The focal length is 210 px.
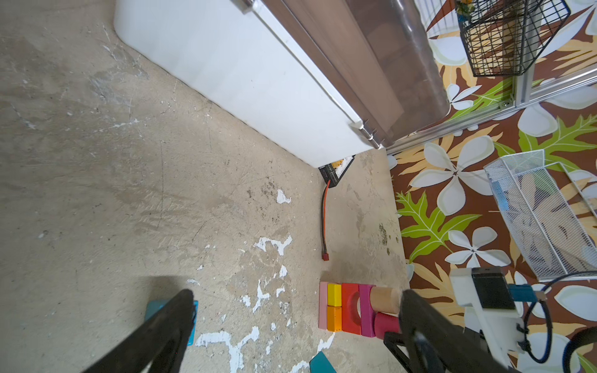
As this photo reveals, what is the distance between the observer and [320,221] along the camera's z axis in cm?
37.5

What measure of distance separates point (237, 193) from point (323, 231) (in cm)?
17.3

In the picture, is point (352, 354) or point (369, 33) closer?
point (369, 33)

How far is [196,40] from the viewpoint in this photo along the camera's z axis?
0.617 feet

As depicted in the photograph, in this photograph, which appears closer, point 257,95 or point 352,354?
point 257,95

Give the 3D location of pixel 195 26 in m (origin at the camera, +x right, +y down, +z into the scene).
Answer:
(-0.087, -0.125, 0.177)

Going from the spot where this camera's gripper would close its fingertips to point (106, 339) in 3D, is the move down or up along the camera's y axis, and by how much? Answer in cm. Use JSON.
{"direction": "down", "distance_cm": 5.3}

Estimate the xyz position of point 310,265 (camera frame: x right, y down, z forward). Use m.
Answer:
(0.021, 0.120, 0.330)

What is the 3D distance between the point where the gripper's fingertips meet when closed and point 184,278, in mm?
150

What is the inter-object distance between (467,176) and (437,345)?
0.80 meters

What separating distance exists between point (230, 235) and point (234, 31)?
0.19 metres

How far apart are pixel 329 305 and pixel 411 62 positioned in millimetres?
305

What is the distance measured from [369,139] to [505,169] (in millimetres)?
497

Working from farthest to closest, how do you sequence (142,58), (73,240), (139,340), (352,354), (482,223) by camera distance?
1. (482,223)
2. (352,354)
3. (142,58)
4. (73,240)
5. (139,340)

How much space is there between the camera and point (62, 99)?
16.3cm

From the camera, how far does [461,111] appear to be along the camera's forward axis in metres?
0.69

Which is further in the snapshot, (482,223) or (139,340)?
(482,223)

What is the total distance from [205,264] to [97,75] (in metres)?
0.19

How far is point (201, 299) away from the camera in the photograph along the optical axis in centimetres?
20.2

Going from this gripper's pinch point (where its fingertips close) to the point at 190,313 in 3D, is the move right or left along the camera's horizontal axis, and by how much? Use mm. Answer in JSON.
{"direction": "left", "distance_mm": 46}

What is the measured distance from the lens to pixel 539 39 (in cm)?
42.0

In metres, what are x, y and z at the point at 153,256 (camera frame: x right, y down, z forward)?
(-0.125, 0.059, 0.182)

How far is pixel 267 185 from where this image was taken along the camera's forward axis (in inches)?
11.87

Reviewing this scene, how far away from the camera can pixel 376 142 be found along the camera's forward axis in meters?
0.28

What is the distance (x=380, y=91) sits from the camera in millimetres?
229

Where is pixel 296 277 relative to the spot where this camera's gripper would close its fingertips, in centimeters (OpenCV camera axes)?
(-0.1, 7.4, 20.5)

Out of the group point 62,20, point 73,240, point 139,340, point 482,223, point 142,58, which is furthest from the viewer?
point 482,223
